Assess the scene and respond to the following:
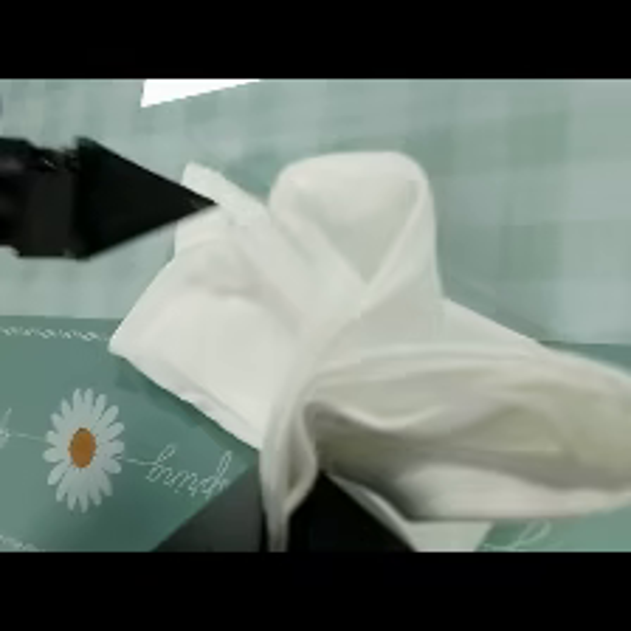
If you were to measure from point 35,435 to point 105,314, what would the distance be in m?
0.154

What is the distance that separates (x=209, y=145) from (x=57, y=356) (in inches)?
10.76

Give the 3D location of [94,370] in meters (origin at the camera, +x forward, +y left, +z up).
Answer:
(0.652, 0.181, -0.020)

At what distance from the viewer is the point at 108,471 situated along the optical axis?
0.617 meters

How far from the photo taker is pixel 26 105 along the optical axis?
0.794 meters

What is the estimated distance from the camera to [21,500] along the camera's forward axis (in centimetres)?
67.9

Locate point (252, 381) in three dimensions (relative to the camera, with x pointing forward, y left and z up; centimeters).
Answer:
(52.2, 1.8, -2.5)

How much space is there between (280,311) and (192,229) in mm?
133

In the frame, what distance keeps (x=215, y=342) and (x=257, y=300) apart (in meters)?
0.055

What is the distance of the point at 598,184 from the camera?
1.364 ft

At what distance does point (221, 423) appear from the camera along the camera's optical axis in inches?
21.34

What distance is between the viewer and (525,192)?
44.0 centimetres

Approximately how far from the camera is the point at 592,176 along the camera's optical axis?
418 mm

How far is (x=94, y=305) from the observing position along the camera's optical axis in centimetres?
66.8

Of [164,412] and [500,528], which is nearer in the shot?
[500,528]

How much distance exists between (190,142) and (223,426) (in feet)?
0.923

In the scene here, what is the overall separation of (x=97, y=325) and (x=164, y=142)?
0.645 feet

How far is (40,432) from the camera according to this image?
0.682 m

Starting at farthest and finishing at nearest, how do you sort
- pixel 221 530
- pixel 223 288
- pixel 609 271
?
1. pixel 223 288
2. pixel 609 271
3. pixel 221 530

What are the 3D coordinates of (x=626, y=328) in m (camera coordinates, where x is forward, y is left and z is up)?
(0.393, -0.214, 0.014)

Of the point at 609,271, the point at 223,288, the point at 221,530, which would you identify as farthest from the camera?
the point at 223,288

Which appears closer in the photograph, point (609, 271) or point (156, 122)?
point (609, 271)

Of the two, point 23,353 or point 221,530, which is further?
point 23,353
